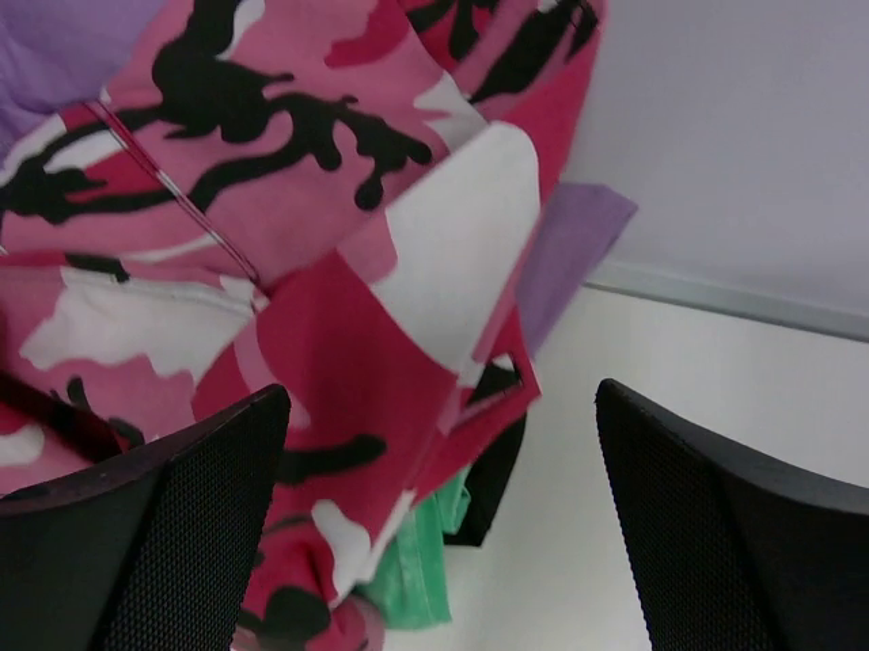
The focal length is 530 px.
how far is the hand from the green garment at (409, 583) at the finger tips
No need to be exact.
roughly 0.20 m
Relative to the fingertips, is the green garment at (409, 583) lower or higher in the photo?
lower
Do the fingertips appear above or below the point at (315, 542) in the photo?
above
